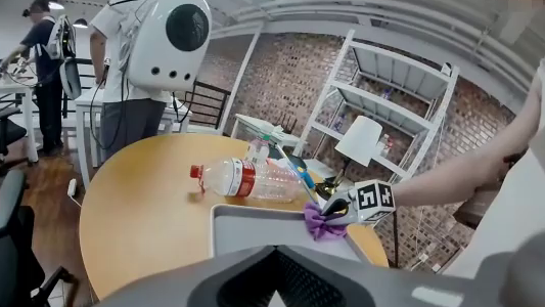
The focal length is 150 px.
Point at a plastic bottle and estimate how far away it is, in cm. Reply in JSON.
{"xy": [229, 177], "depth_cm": 37.0}
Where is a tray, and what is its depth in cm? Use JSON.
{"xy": [238, 228], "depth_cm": 31.1}
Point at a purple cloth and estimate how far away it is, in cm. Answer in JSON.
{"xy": [322, 228], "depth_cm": 40.7}
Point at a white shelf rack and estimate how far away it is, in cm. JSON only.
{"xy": [399, 72], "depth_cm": 100.8}
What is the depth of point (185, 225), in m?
0.277
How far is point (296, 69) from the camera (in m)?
2.029
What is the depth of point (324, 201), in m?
0.630
